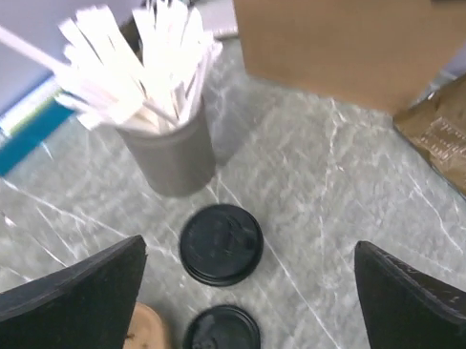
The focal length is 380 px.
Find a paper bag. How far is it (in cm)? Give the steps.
Pixel: (363, 38)
Opposite edges: (242, 41), (463, 41)
Apparent size = 463 − 242 = 221 px
Physical size ≈ 29.8 cm
Distance from the camera = focal length × physical size ÷ apparent size = 380 × 29.8 ÷ 221 = 51.2 cm
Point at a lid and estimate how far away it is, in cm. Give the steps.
Pixel: (222, 336)
Opposite edges: (183, 346), (260, 346)
Apparent size = 260 − 183 = 77 px
Physical size ≈ 9.1 cm
Distance from the camera = focal length × physical size ÷ apparent size = 380 × 9.1 ÷ 77 = 44.9 cm
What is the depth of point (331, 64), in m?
0.53
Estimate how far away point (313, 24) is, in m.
0.47
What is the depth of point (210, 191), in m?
0.54
